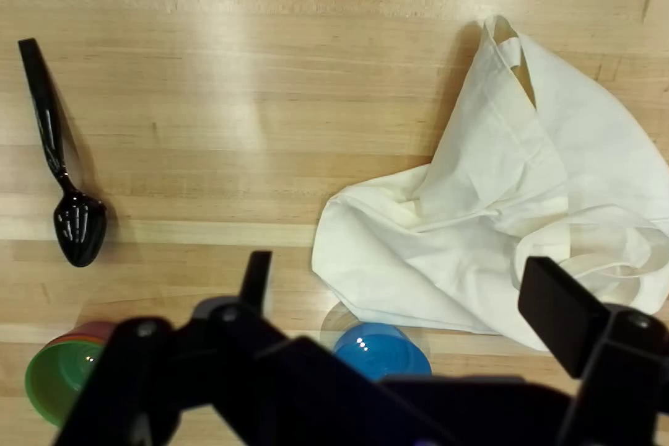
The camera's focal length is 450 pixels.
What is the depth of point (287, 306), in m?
0.528
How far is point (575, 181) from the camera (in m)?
0.427
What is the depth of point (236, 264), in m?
0.512
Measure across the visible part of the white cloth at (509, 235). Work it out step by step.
Actual size: about 29.2 cm
Edges: (430, 327), (622, 106)
Size in pixels = sqrt((622 - 430)^2 + (327 - 106)^2) = 293 px
